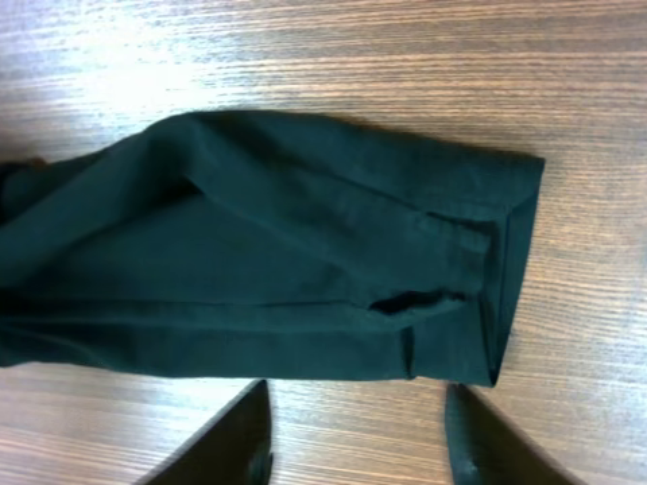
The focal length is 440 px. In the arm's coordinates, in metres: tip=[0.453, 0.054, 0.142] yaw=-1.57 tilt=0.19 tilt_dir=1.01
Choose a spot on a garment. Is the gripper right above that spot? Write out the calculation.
Garment: pixel (262, 244)
Spot straight below the gripper: (411, 228)
Error right in the picture ≈ -0.082 m
Error up in the picture ≈ -0.017 m
Picture right, in the arm's axes = (cos(yaw), sin(yaw)) = (cos(-1.57), sin(-1.57)) = (0.001, -1.000)
Picture up, in the arm's axes = (-sin(yaw), cos(yaw)) = (1.000, 0.001)
Move = error right * picture right + error up * picture up = -0.082 * (0.001, -1.000) + (-0.017) * (1.000, 0.001) = (-0.017, 0.082) m
New position = tip + move = (0.453, 0.054) + (-0.017, 0.082) = (0.436, 0.136) m
Distance to move = sqrt((-0.017)^2 + 0.082^2) = 0.084 m
Lined up (within 0.02 m)? 0.084 >= 0.02, so no
